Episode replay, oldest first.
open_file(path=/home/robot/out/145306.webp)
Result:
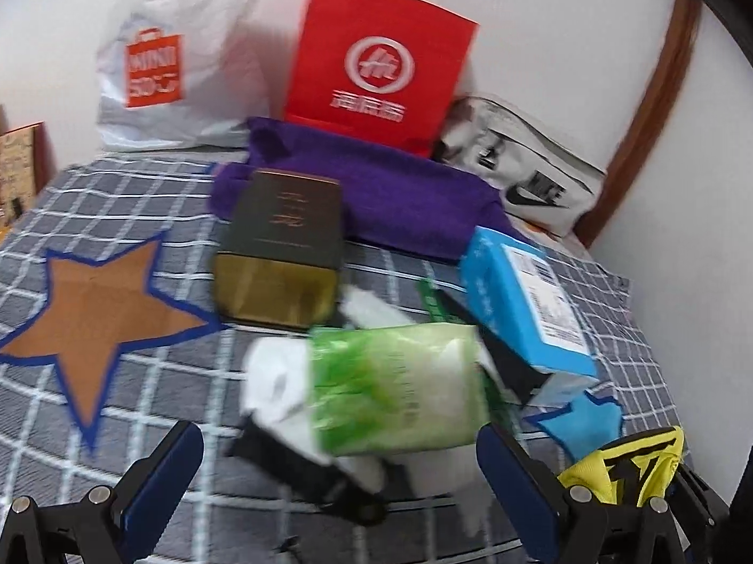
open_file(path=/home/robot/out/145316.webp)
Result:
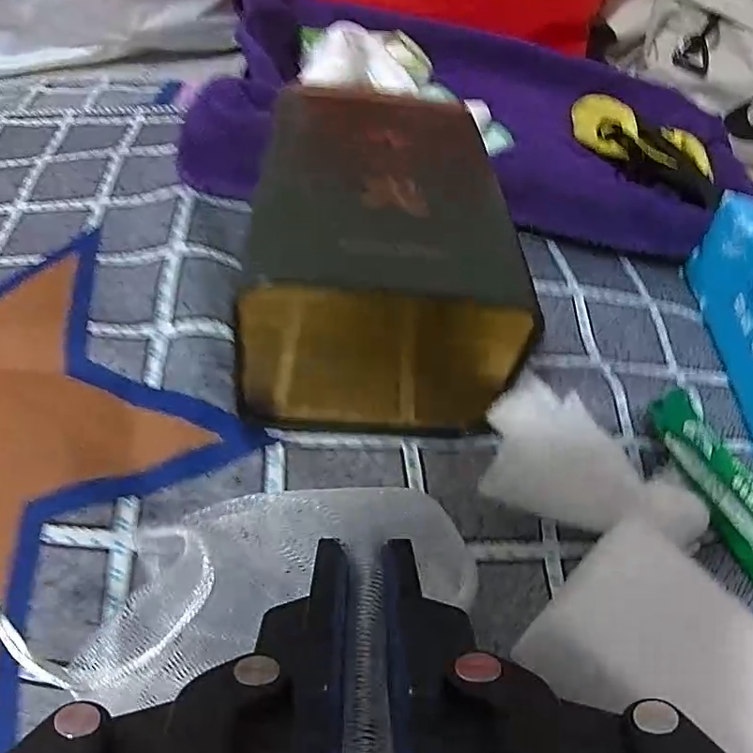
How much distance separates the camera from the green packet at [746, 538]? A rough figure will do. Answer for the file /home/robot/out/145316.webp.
~166 millimeters

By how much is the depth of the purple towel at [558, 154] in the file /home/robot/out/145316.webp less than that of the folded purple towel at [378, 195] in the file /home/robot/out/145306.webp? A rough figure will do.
64 millimeters

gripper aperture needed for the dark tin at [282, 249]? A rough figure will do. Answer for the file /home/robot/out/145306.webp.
~74 millimeters

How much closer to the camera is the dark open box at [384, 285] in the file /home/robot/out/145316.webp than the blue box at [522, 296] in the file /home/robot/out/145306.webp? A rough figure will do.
94 millimeters

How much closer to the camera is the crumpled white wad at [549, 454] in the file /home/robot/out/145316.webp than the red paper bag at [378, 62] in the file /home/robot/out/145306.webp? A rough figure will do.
160 millimeters

